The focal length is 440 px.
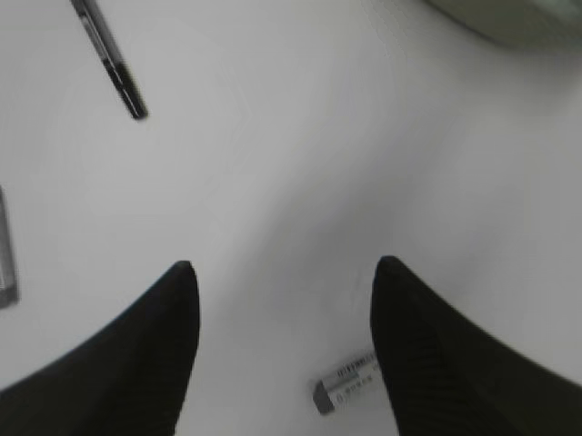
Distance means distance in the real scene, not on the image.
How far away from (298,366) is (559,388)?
21.3 cm

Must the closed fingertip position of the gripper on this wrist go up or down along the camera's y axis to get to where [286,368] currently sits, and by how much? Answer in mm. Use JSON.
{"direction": "down", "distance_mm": 73}

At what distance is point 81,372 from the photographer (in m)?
0.071

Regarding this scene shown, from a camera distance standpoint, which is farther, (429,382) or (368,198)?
(368,198)

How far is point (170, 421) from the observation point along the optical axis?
95mm

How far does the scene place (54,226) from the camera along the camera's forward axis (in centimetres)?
23.7

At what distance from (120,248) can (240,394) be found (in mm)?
109

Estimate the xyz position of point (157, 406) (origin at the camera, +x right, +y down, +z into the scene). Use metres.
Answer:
(-0.026, 0.039, 0.086)

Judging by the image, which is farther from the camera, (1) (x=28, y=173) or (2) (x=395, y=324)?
(1) (x=28, y=173)

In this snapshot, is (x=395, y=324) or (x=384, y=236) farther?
(x=384, y=236)

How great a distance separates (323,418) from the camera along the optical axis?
0.882ft

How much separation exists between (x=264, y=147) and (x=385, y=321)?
0.503ft

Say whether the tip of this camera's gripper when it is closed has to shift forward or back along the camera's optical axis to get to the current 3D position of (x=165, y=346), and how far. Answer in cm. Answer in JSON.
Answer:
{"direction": "back", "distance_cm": 3.0}

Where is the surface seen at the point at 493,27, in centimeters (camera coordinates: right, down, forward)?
(10.2, -8.9, 23.0)

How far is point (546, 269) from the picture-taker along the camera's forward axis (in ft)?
0.903

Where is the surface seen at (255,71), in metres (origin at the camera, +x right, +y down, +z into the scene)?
(-0.020, -0.070, 0.241)

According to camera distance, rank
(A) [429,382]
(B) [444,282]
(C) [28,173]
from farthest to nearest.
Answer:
(B) [444,282] > (C) [28,173] > (A) [429,382]

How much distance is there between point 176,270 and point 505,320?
0.773 ft

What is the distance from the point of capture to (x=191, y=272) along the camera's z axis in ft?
0.363

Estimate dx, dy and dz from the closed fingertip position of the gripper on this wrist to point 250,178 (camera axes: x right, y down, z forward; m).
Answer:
(-0.022, -0.038, 0.126)

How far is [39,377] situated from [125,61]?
19.6cm

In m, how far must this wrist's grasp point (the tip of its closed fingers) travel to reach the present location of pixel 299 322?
0.146

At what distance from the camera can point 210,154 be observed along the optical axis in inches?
9.56

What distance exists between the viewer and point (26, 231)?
0.236 m

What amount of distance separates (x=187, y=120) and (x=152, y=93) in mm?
23

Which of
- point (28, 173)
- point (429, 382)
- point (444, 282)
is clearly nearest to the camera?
point (429, 382)

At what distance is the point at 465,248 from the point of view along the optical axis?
0.267 meters
